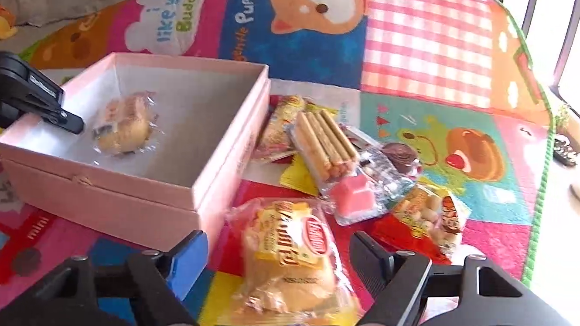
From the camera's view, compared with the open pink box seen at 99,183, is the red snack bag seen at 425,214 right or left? Right.
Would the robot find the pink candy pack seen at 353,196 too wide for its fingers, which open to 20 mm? Yes.
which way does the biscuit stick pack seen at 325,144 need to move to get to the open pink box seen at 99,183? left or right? Left.
